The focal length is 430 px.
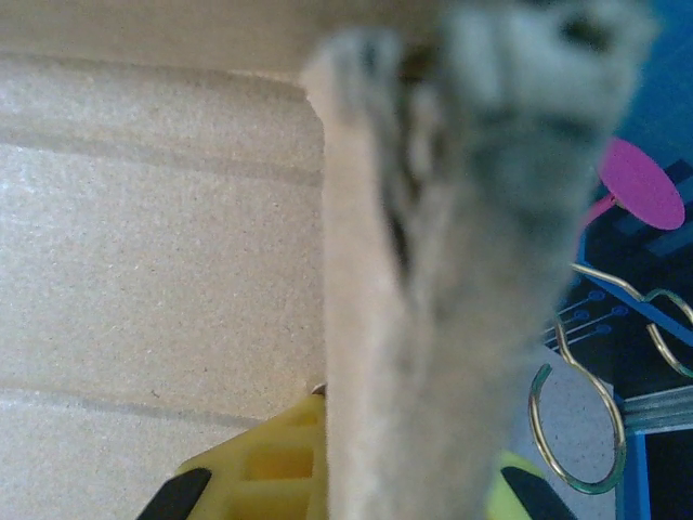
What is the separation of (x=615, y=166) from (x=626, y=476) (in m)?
0.498

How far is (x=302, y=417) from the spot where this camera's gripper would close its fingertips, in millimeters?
17

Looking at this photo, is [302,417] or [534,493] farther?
[302,417]

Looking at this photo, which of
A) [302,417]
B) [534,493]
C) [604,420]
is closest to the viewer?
[534,493]

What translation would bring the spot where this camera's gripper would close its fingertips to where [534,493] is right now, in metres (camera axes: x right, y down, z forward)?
(0.024, -0.004, -0.036)

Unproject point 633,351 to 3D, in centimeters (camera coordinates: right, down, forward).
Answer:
(37.5, 11.4, 55.0)

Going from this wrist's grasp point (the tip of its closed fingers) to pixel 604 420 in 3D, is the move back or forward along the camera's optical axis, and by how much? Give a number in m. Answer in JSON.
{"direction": "forward", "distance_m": 0.491}

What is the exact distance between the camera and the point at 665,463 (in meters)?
0.566

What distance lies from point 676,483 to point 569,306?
0.893ft

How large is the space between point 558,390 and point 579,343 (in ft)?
0.231

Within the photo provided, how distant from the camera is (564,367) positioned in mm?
599

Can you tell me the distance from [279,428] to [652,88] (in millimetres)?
386

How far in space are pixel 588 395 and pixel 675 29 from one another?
47.4cm

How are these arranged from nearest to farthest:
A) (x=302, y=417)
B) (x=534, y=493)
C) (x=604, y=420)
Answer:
(x=534, y=493) → (x=302, y=417) → (x=604, y=420)

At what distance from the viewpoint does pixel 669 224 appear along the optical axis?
26.7 centimetres

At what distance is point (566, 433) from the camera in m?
0.546

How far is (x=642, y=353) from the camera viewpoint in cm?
54.6

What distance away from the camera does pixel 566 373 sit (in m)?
0.595

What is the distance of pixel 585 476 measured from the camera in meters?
0.529

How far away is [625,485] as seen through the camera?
1.831 feet

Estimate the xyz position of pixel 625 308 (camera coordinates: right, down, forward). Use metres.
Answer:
(0.330, 0.052, 0.500)

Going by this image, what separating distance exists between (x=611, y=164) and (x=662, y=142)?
121mm

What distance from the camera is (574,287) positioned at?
0.504m

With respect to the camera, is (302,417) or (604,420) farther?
(604,420)

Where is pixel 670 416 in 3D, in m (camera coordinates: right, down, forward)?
(0.439, 0.207, 0.570)
